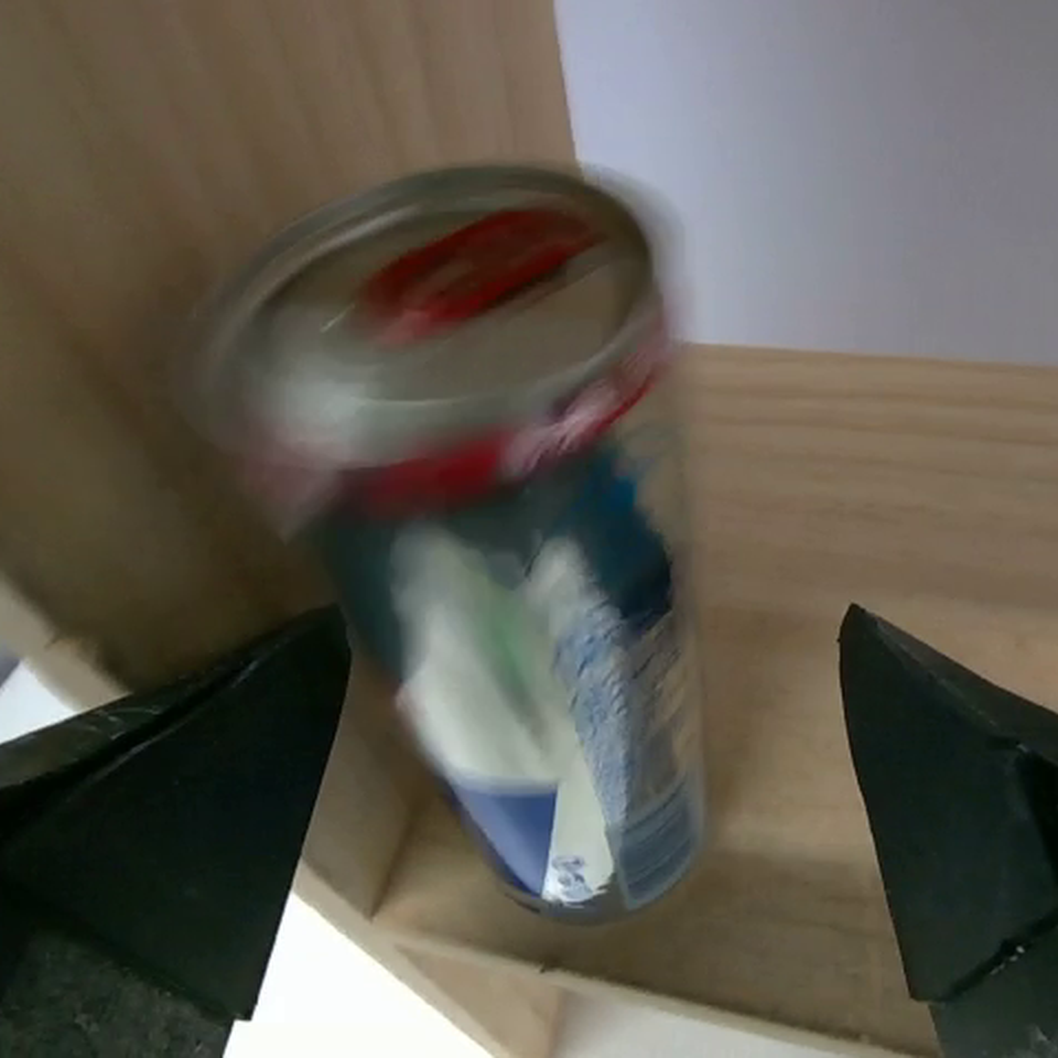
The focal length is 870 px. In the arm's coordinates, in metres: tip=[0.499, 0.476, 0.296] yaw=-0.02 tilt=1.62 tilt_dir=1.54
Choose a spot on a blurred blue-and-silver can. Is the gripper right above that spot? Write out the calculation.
Blurred blue-and-silver can: pixel (525, 552)
Spot straight below the gripper: (698, 1022)
Offset right in the image ≈ 0.001 m
Offset up in the image ≈ -0.024 m, after correcting for the viewing angle (in raw pixels, the point is above the landing spot)
Image right, in the arm's axes = (cos(yaw), sin(yaw)) = (cos(-0.02), sin(-0.02)) = (1.000, -0.020)
Image up, in the arm's axes = (-sin(yaw), cos(yaw)) = (0.020, 1.000)
Move = offset right * image right + offset up * image up = 0.001 * (1.000, -0.020) + (-0.024) * (0.020, 1.000) = (0.001, -0.024) m
New position = tip + move = (0.499, 0.476) + (0.001, -0.024) = (0.500, 0.452) m
Length of the move = sqrt(0.001^2 + (-0.024)^2) = 0.024 m
Lined up (within 0.02 m)? 0.024 >= 0.02, so no
